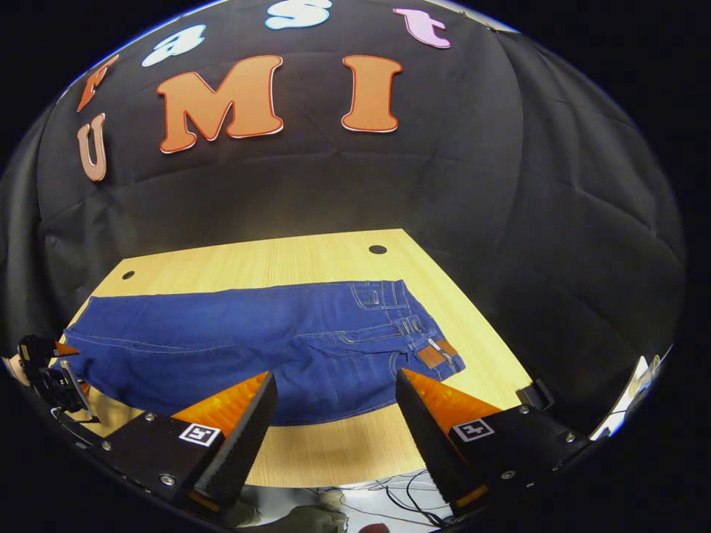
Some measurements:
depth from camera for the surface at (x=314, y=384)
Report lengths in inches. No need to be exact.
12
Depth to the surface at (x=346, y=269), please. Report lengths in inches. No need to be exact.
23
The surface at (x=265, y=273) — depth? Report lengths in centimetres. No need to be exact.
56
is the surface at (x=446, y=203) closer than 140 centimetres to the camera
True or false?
True.
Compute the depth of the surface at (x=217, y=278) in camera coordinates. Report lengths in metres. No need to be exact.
0.53
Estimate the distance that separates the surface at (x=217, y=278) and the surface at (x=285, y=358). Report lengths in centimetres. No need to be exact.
34
